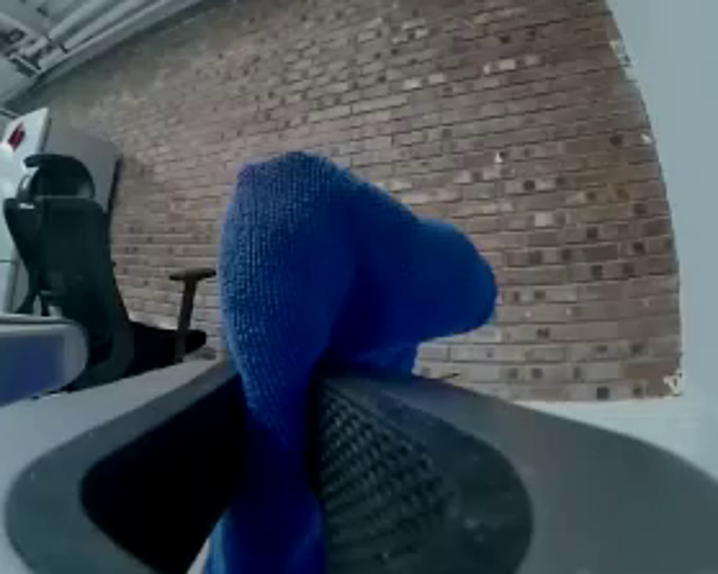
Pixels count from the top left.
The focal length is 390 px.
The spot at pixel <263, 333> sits 0.10 metres from the camera.
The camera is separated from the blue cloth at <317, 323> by 0.11 metres.
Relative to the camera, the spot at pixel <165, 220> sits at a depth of 1.78 metres.
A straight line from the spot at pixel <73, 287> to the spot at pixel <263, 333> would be 1.29 metres long.
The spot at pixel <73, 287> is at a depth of 1.05 metres.
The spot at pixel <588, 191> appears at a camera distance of 1.16 metres.
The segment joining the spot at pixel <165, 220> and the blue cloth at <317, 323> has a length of 1.95 metres.
